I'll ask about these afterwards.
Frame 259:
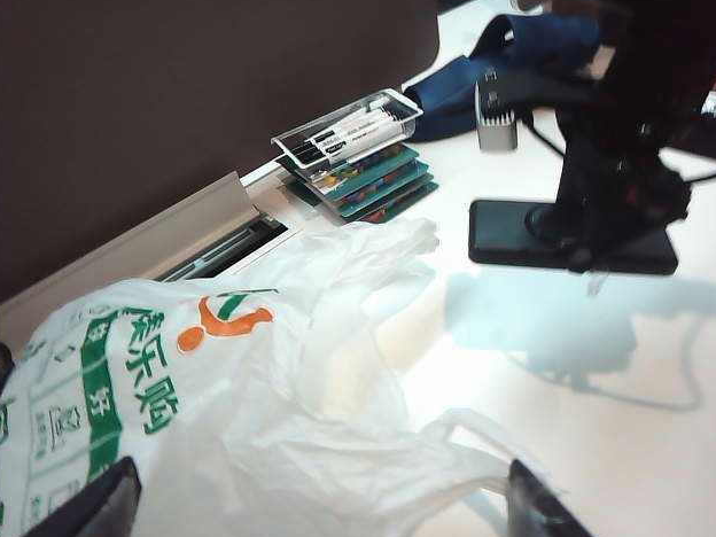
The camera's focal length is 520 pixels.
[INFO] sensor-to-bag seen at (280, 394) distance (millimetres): 249
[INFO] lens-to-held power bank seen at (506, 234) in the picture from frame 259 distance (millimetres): 379
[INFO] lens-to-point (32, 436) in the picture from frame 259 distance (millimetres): 326
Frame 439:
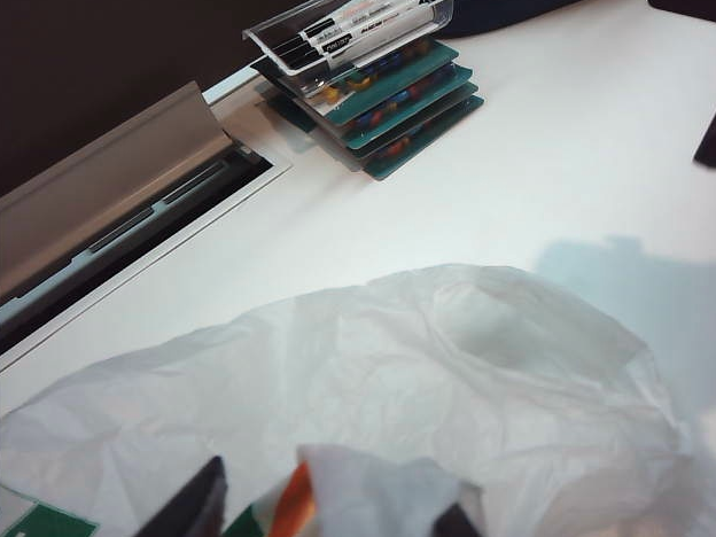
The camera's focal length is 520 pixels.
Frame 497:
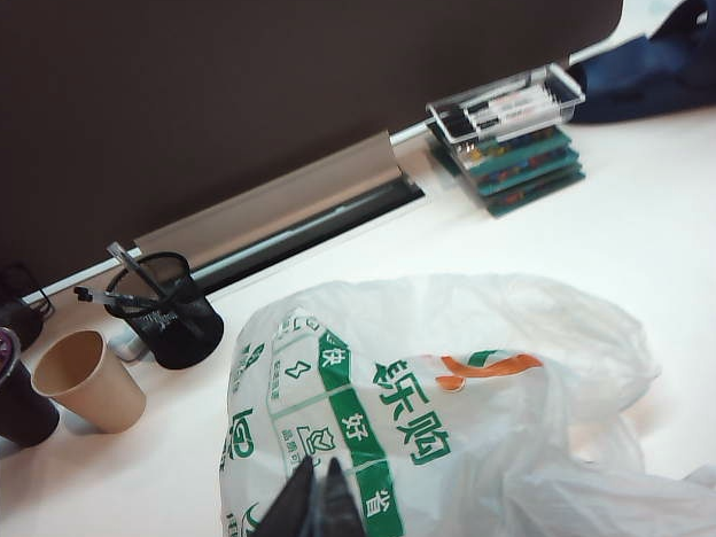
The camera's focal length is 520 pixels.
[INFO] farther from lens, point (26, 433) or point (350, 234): point (350, 234)
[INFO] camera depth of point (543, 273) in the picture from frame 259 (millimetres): 510
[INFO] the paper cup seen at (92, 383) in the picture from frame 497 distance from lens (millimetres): 484
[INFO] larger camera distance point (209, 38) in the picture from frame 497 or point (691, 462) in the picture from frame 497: point (209, 38) in the picture from frame 497
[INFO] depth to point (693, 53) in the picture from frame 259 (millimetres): 271
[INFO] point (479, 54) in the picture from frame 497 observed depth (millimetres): 736
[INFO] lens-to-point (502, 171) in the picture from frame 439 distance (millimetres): 409
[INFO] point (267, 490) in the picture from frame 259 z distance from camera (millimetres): 246
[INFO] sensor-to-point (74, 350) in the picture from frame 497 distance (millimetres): 527
